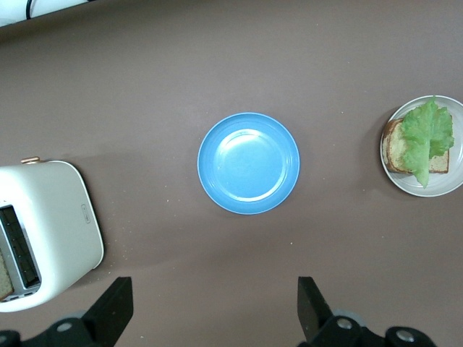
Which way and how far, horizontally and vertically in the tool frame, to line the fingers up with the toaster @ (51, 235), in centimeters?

Move 27.1 cm to the left and 5.1 cm down.

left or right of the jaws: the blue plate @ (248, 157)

My answer: right.

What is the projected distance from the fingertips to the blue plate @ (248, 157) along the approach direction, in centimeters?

Looks like 40.0 cm.

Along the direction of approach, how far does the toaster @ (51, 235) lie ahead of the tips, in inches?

It's 10.2 in.

